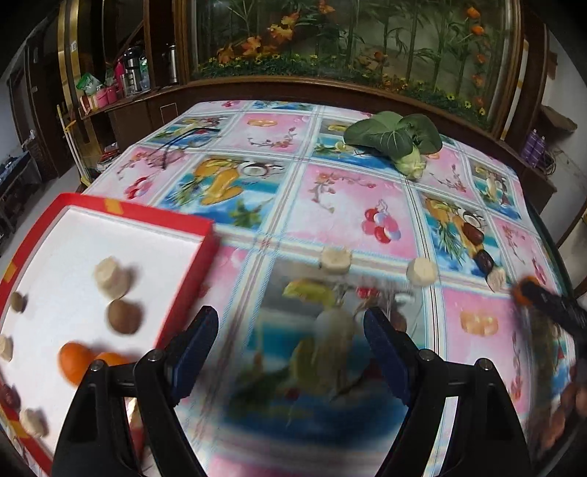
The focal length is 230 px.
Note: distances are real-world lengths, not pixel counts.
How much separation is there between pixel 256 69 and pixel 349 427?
128.2 cm

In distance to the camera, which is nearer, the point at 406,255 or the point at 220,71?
the point at 406,255

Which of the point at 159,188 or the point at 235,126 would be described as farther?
the point at 235,126

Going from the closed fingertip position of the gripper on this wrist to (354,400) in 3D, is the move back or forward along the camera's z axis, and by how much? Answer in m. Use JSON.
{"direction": "back", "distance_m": 0.021}

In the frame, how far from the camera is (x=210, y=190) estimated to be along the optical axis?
0.750 ft

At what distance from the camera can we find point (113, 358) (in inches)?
3.54

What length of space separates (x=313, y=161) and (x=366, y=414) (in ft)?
0.881

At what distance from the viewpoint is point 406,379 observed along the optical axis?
62 mm

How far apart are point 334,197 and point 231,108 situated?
321 millimetres

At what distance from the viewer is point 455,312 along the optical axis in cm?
14.5

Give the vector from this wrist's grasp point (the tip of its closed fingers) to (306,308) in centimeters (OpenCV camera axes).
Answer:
(1.1, 0.6, 1.9)

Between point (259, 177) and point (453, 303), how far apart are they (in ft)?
0.765

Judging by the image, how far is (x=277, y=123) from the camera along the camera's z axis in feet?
1.123

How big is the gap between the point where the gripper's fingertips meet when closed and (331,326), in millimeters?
33

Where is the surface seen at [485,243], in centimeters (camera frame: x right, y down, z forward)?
(23.5, -0.6, 19.9)

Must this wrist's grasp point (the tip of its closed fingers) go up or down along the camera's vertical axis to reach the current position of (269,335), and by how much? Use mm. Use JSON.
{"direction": "down", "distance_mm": 21}

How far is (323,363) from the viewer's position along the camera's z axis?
0.126 m

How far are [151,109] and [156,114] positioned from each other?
48mm

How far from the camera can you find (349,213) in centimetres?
21.2

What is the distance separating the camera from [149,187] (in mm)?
235

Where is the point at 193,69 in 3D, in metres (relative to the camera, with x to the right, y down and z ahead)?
(-0.554, -1.017, 0.894)

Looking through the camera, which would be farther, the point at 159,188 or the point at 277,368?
the point at 159,188

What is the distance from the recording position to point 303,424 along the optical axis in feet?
0.330

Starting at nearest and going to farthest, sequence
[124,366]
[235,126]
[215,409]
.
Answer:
[124,366], [215,409], [235,126]

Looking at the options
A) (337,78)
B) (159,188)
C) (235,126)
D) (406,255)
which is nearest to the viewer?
(406,255)

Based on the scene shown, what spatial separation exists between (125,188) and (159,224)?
13.4 cm

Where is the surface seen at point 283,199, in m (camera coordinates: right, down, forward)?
(-0.007, -0.049, 0.221)
